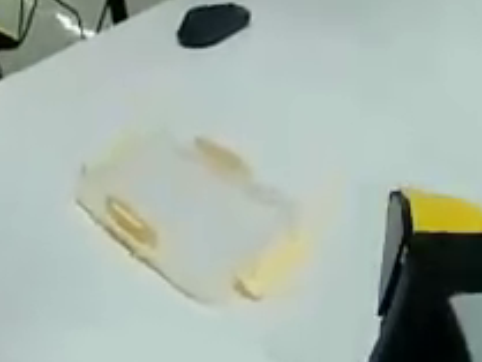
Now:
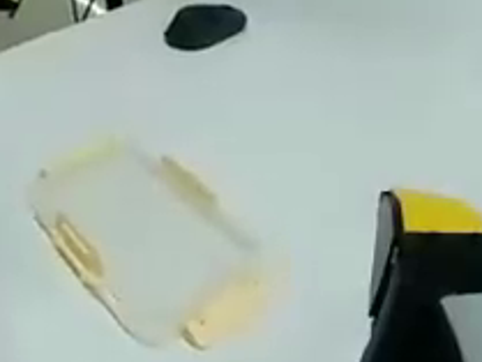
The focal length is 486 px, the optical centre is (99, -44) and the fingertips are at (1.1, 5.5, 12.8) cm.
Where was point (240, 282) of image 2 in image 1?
[282, 239]
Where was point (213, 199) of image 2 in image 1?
[247, 170]
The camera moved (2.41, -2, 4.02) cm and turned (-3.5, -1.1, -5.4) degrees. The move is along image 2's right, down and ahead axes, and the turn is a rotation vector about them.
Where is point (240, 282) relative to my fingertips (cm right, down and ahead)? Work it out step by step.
Match in image 1: (282, 239)
Lens distortion: too large to triangulate
Estimated depth ≈ 25.7 cm
Right of the camera ≈ 9.3 cm
Down from the camera ≈ 21.4 cm
From the fingertips = (right, down, depth) - fingertips = (9.3, 21.4, 25.7) - (1.1, 5.5, 12.8) = (8.2, 15.9, 12.9) cm
Would the fingertips close on that exact spot? no
